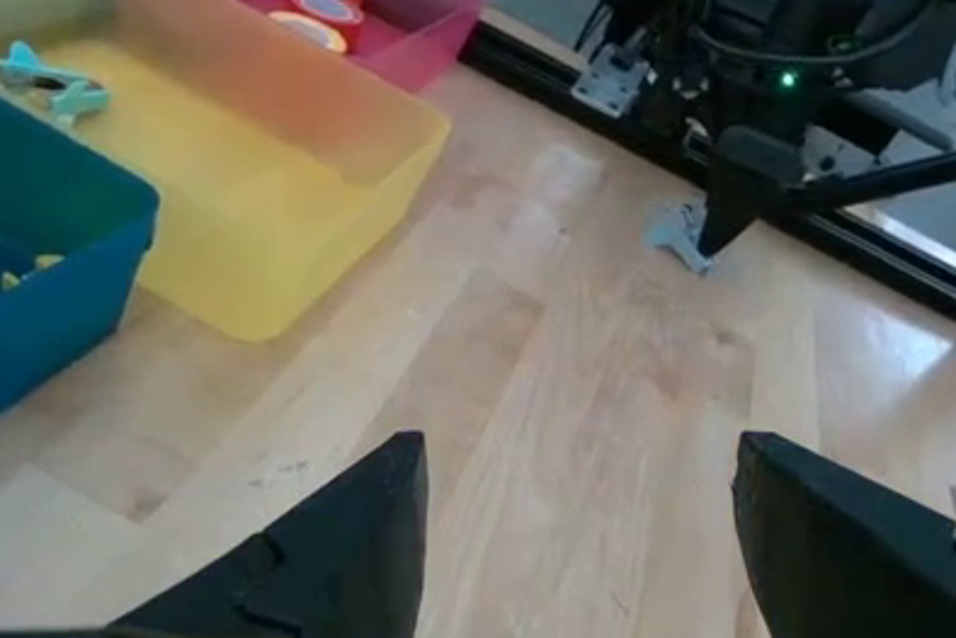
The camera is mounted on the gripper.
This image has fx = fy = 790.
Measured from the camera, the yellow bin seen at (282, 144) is 49.9cm away.
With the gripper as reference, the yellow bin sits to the left.
